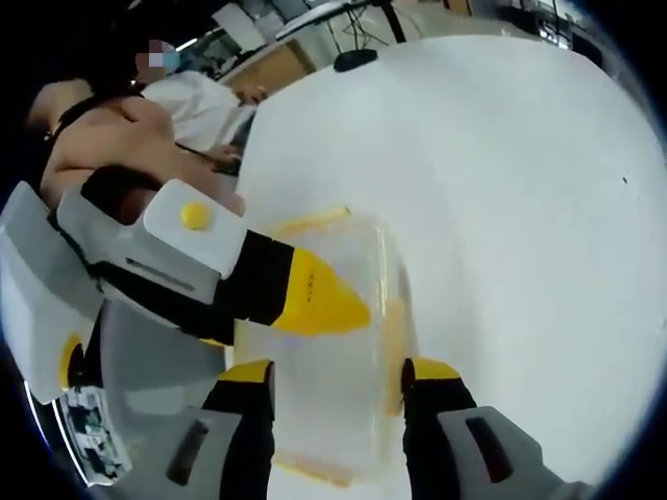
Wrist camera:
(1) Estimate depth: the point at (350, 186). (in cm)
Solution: around 23.5 centimetres
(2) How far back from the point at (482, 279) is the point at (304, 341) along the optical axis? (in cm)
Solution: around 4.8 centimetres
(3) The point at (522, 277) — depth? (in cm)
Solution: around 13.6 centimetres
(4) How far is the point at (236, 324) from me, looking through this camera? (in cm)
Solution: around 13.5 centimetres
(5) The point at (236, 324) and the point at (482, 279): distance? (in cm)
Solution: around 19.1 centimetres
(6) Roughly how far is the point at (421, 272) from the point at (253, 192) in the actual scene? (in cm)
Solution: around 26.5 centimetres
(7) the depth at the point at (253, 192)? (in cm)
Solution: around 31.1 centimetres
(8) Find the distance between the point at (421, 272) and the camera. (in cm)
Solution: around 17.7 centimetres
